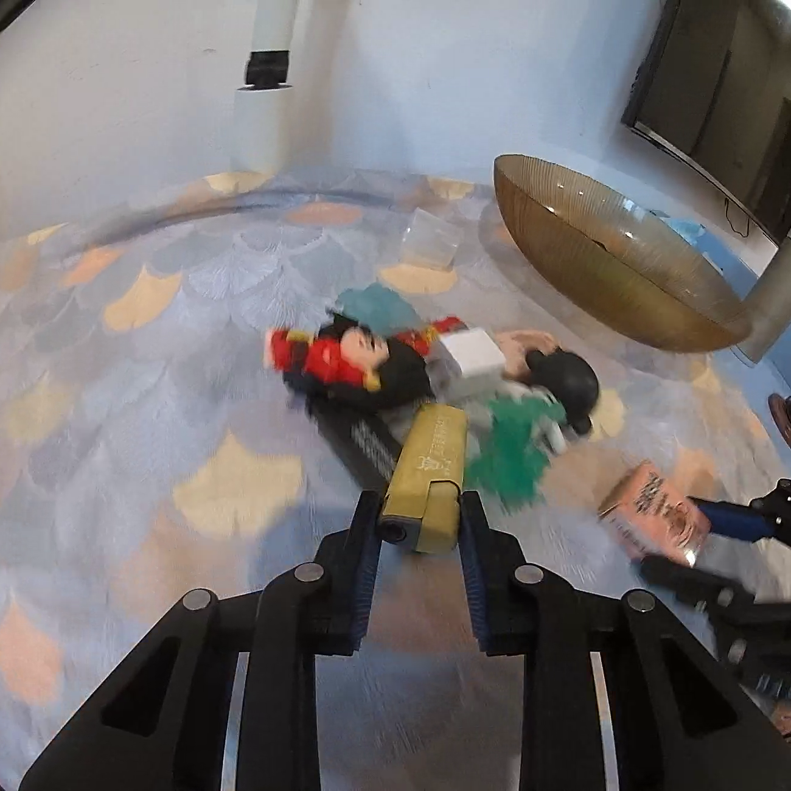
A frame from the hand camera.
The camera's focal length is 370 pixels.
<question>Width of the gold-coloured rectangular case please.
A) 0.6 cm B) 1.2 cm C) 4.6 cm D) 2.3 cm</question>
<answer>D) 2.3 cm</answer>
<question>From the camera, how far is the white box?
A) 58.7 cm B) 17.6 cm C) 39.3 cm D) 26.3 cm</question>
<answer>B) 17.6 cm</answer>
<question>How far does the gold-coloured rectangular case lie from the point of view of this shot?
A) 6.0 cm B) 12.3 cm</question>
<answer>B) 12.3 cm</answer>
